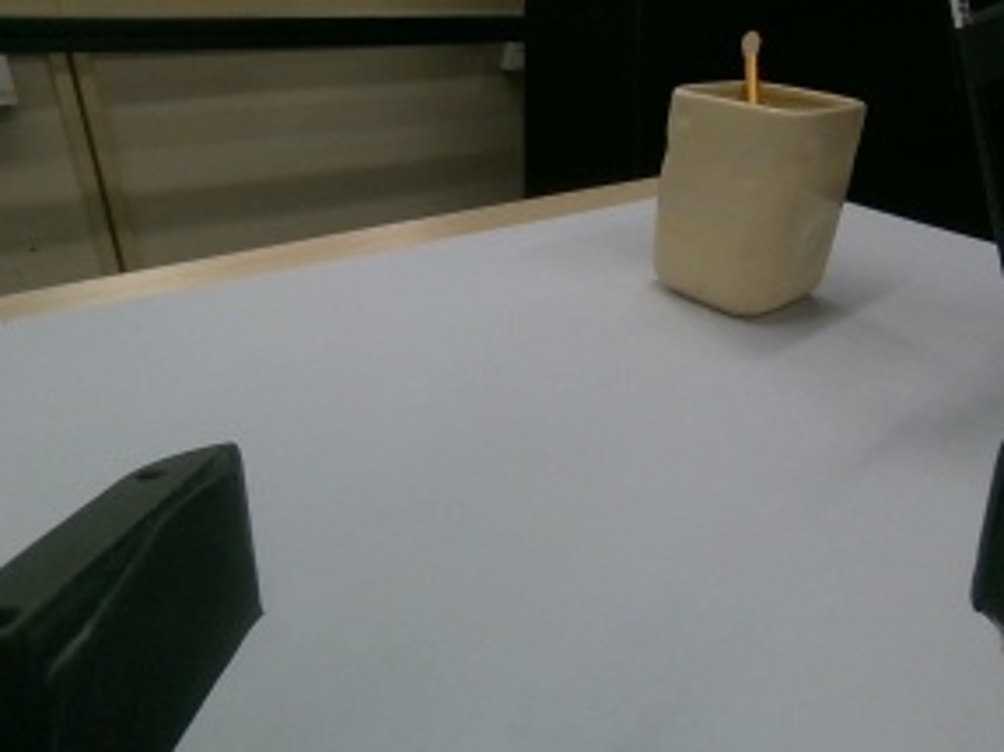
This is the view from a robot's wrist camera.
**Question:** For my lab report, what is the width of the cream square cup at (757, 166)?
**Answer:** approx. 9.8 centimetres

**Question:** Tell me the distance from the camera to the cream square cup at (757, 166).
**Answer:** approx. 37.5 centimetres

